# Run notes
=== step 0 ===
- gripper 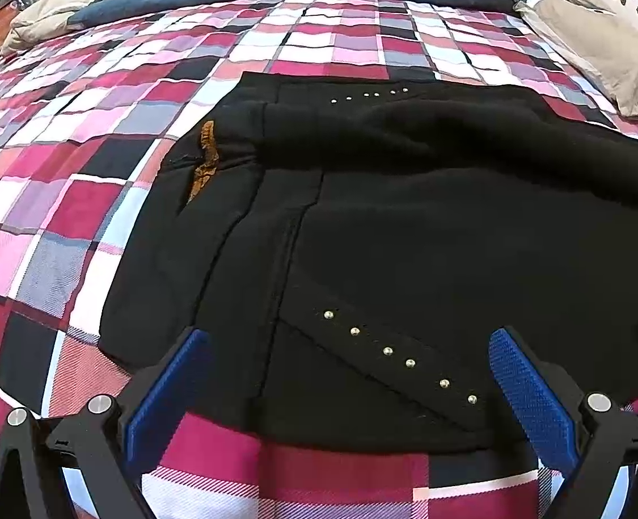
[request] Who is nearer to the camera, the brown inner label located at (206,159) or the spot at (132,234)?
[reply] The spot at (132,234).
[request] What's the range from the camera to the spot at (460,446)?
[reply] About 0.136 metres.
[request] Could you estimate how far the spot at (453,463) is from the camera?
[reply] About 0.133 metres.
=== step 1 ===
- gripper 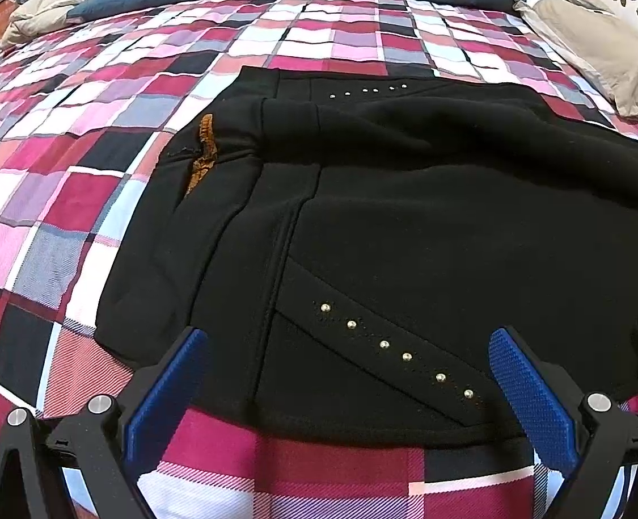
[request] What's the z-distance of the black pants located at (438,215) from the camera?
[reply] About 0.205 metres.
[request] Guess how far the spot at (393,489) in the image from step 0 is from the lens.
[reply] About 0.130 metres.
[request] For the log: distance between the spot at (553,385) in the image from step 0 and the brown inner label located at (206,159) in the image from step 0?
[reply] About 0.249 metres.
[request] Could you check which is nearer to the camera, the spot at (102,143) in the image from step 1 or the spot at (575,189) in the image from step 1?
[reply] The spot at (575,189) in the image from step 1.
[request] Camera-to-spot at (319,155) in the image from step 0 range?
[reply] About 0.236 metres.
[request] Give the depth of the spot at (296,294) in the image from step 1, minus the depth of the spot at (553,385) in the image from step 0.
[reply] 0.099 metres.
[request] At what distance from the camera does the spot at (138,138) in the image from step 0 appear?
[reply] About 0.276 metres.
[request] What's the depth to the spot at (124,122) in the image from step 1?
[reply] About 0.285 metres.
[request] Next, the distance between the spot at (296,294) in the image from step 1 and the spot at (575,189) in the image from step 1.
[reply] About 0.237 metres.
